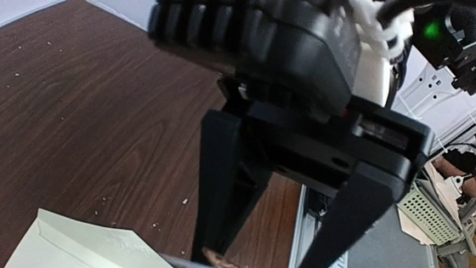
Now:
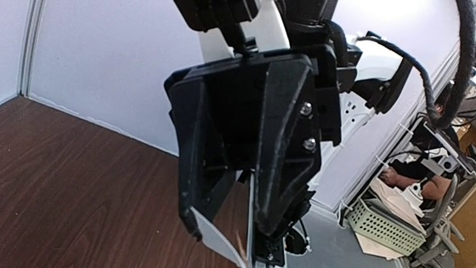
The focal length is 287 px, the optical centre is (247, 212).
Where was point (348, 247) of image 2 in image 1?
[390, 221]
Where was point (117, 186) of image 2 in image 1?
[177, 106]
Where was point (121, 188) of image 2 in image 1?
[181, 108]
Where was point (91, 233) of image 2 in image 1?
[144, 151]
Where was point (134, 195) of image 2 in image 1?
[194, 118]
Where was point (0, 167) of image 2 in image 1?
[49, 66]
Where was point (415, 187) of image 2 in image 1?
[457, 180]
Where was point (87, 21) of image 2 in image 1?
out of view
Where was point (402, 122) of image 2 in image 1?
[473, 113]
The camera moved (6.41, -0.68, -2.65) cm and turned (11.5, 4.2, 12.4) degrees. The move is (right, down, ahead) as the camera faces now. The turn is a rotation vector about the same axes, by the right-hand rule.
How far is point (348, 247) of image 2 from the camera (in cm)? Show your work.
Same point in image 1: (390, 221)
Lens distortion: too large to triangulate
Estimated depth ≈ 73.5 cm
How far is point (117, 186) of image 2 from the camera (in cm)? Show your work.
Same point in image 1: (177, 106)
Lens distortion: too large to triangulate
Estimated depth ≈ 51.7 cm
